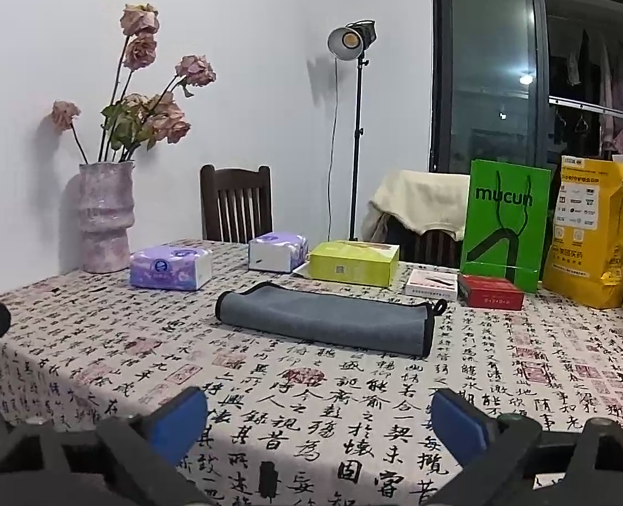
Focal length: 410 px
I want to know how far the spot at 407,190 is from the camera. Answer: Around 65.9 inches.
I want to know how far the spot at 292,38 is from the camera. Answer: Around 69.7 inches.
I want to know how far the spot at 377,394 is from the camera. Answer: Around 15.4 inches.
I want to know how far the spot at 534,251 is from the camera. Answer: Around 30.7 inches.
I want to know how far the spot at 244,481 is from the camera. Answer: Around 12.2 inches.
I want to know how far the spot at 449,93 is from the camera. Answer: Around 84.7 inches.
